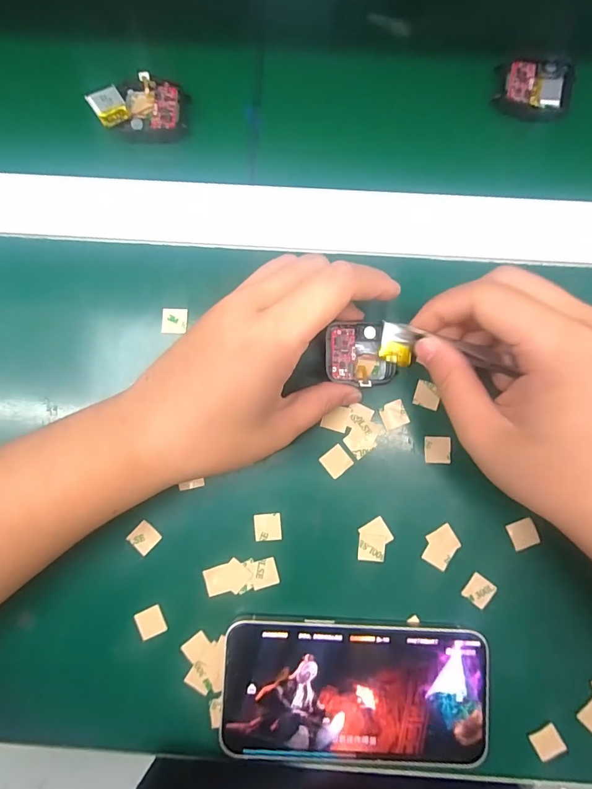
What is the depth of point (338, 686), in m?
0.220
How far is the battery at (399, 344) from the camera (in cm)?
23.0
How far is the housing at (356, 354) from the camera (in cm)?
23.6
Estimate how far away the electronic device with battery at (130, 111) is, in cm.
25.4
